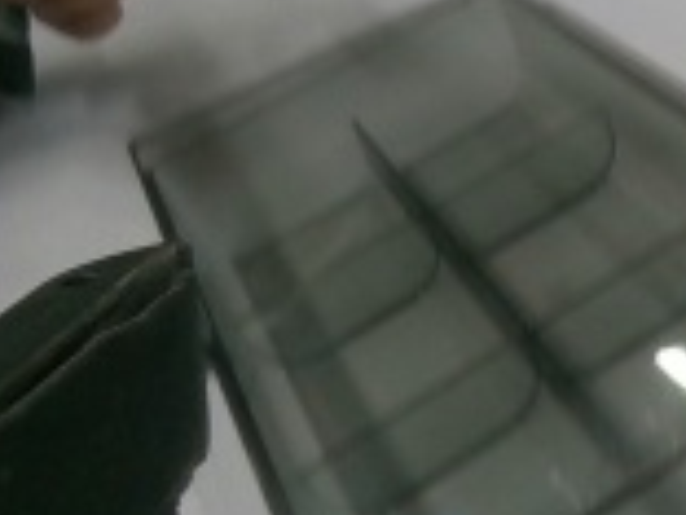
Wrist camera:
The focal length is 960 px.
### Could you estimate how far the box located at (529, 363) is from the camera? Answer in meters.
About 0.240m from the camera.

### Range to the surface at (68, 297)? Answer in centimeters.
8.1cm or so.

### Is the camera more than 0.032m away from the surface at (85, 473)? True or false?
true

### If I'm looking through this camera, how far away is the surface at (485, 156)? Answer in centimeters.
I'd say 31.2cm.

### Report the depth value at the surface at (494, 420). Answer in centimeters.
Close to 23.3cm.

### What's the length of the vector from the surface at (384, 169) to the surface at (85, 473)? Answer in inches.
It comes to 10.1in.

